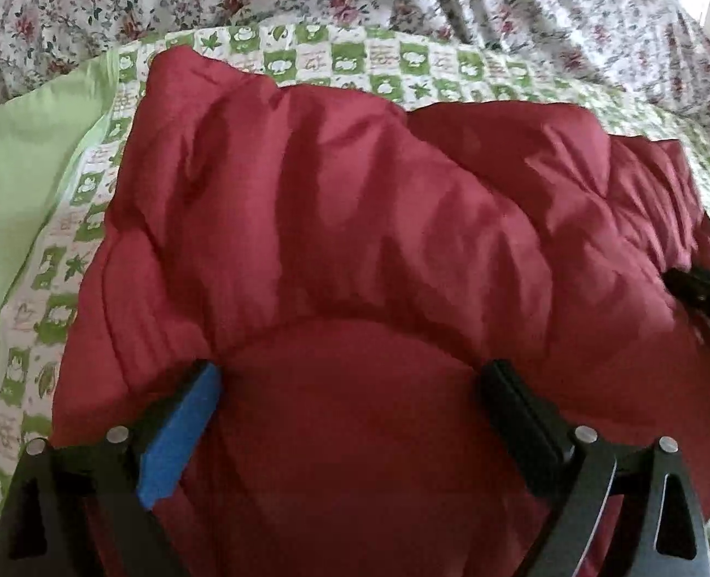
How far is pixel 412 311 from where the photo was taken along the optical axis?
0.371ft

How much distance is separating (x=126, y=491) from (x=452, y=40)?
511 mm

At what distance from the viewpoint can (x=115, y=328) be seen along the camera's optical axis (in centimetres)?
9.7

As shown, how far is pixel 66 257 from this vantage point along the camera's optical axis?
0.20 m

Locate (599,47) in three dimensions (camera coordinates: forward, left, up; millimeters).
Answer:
(347, -425, 403)

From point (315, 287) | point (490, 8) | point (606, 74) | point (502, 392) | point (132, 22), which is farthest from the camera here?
point (606, 74)

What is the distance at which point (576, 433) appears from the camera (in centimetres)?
6.6

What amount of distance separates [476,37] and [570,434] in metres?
0.48

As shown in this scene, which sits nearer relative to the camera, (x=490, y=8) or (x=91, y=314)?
(x=91, y=314)

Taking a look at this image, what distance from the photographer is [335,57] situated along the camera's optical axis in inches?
12.72

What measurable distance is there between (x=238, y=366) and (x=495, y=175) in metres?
0.14

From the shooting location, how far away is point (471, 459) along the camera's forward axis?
0.09 meters

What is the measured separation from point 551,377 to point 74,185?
1.344 ft

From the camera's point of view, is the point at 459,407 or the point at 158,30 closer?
the point at 459,407

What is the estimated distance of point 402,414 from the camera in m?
0.10

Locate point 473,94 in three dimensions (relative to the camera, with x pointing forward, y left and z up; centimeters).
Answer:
(34.6, -14.7, 23.6)

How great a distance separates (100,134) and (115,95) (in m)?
0.06

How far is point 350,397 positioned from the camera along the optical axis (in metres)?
0.10

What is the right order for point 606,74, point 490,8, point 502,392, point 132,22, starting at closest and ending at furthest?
1. point 502,392
2. point 132,22
3. point 490,8
4. point 606,74

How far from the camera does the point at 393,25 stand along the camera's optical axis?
1.081 ft

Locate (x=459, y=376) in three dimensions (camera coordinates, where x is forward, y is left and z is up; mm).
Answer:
(105, -34, -29)

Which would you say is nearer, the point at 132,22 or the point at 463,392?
the point at 463,392

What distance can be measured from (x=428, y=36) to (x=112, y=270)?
0.44 m
